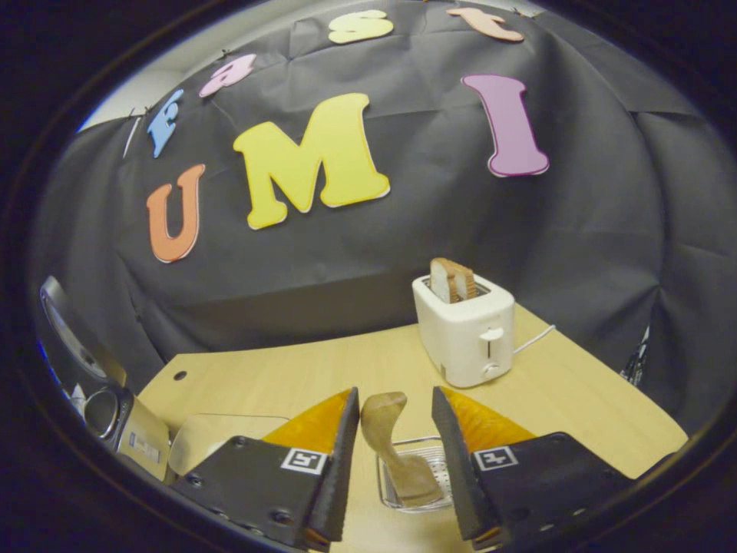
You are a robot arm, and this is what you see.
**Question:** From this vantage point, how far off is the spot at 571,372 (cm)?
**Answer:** 30.1

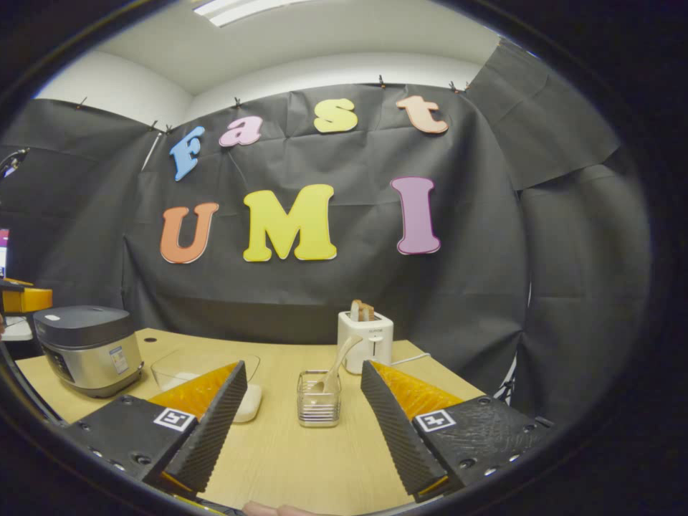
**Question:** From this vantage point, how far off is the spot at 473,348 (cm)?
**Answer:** 71.0

